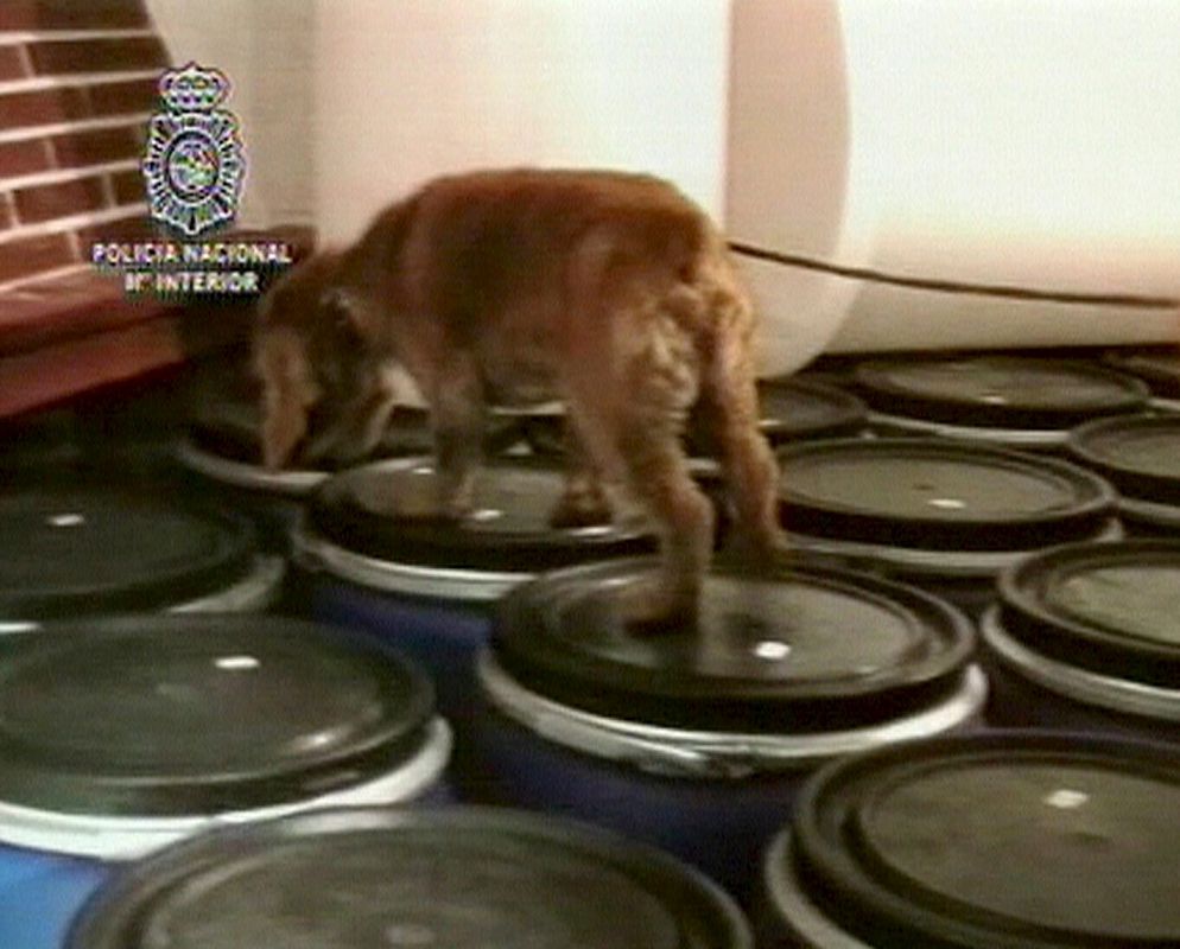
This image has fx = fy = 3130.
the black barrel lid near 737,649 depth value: 3.15 m
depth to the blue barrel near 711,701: 3.02 m
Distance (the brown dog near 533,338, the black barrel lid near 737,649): 0.39 m
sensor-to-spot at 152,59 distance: 4.22 m
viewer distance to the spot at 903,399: 4.30 m
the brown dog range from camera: 3.23 m
